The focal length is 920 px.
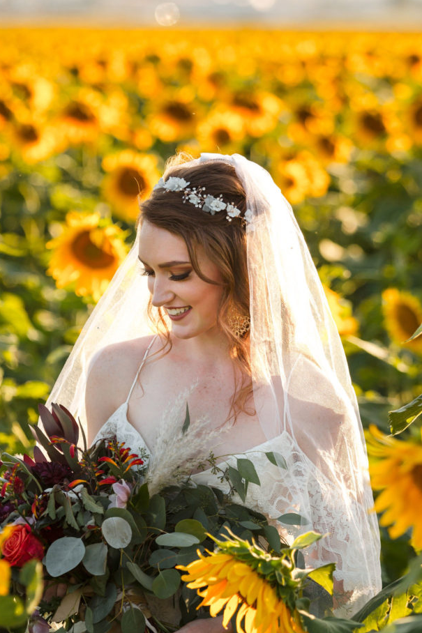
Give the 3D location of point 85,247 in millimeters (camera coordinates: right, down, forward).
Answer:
(-522, -288, 3829)

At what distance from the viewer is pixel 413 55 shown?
1031 cm

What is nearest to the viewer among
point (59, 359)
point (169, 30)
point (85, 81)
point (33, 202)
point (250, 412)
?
point (250, 412)

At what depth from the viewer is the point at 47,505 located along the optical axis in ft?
5.67

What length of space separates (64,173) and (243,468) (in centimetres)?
762

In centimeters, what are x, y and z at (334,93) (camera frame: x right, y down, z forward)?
(131, -237, 998)

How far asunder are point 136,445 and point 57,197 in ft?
13.7

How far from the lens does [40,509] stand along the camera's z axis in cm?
174

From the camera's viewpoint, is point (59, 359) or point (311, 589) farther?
point (59, 359)

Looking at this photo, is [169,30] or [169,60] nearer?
[169,60]

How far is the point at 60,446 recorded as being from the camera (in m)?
1.85

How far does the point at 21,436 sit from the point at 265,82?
383 inches

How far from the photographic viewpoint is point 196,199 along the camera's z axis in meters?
2.32

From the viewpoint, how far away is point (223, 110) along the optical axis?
7.88 m

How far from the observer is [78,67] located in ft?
34.3

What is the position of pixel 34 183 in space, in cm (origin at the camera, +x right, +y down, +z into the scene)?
(-141, -106, 739)

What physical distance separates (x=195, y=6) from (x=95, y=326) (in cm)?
5629

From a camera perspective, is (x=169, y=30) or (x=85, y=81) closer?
(x=85, y=81)

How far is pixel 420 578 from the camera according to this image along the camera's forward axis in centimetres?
148

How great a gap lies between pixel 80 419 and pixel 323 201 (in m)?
5.21

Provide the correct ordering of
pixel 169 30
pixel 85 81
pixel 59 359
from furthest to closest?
pixel 169 30 > pixel 85 81 > pixel 59 359

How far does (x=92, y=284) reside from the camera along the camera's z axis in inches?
150

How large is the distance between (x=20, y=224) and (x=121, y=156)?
2.14 metres
